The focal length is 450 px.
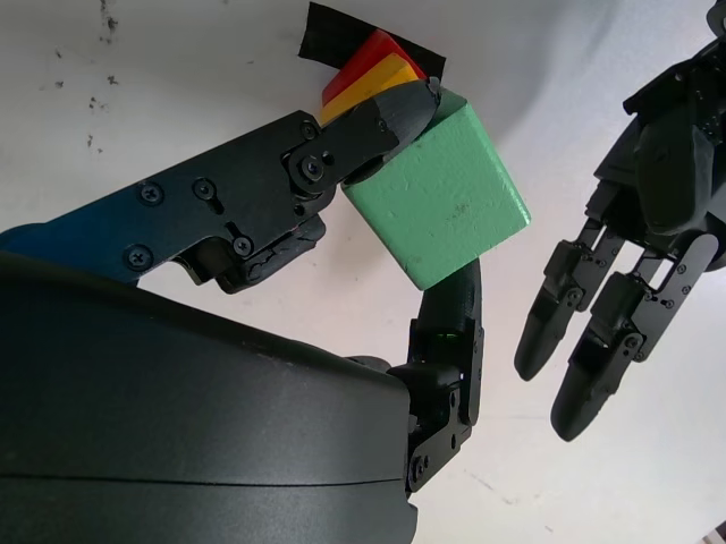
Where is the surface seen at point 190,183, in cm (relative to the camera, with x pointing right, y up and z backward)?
(-3.2, 1.6, -7.8)

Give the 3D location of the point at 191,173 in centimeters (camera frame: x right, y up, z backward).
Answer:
(-3.2, 1.7, -7.8)

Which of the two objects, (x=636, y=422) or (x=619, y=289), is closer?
(x=619, y=289)

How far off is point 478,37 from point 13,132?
0.288 metres

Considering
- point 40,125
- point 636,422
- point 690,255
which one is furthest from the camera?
point 636,422

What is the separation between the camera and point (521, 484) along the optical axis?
527 millimetres

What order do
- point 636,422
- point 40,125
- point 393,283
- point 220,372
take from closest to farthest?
point 220,372, point 40,125, point 393,283, point 636,422

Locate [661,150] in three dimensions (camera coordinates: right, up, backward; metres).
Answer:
(0.106, 0.045, -0.161)

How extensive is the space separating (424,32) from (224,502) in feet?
0.897

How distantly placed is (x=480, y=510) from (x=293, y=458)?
56.9 centimetres

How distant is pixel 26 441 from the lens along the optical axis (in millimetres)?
45

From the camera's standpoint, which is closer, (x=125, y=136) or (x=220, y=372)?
(x=220, y=372)

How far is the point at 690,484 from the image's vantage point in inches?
22.15

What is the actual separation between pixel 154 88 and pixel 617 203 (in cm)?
26.9

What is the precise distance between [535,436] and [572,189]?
0.939 feet

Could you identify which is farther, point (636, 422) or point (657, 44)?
point (636, 422)

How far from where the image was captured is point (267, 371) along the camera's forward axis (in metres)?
0.066

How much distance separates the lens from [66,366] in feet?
0.158

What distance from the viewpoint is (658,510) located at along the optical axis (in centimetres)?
58.9

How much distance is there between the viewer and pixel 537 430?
47.6 cm

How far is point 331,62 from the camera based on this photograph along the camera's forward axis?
0.267 metres

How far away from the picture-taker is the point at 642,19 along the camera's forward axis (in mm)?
271

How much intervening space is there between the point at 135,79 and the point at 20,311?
264 mm
